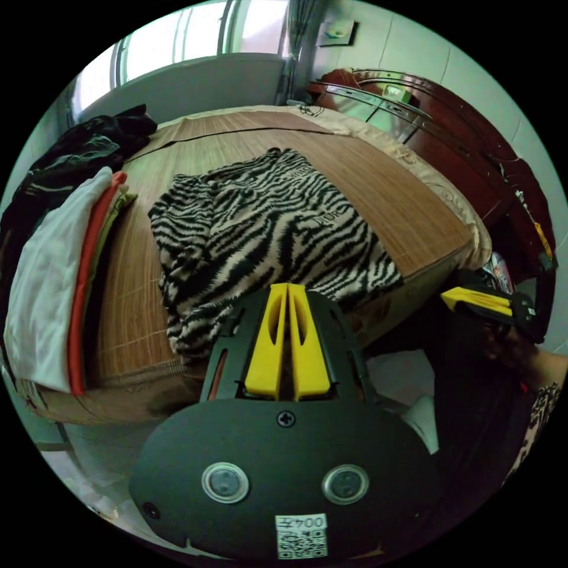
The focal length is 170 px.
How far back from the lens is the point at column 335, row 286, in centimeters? 23.8 centimeters
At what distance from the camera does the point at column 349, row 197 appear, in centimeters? 41.3 centimeters
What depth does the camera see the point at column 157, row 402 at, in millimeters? 184 millimeters
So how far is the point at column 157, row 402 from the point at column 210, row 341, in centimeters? 16.6 centimeters
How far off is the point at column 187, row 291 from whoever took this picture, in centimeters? 20.0 centimeters
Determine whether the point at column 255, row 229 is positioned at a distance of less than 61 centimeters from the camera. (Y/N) Y
